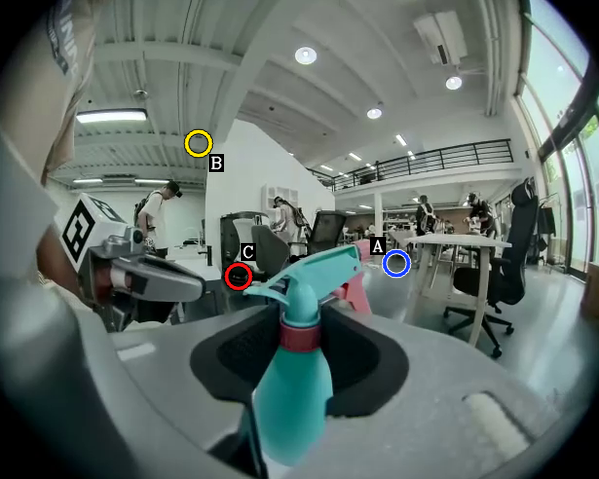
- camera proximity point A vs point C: point C
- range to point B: 7.1 feet
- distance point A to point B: 16.0 feet
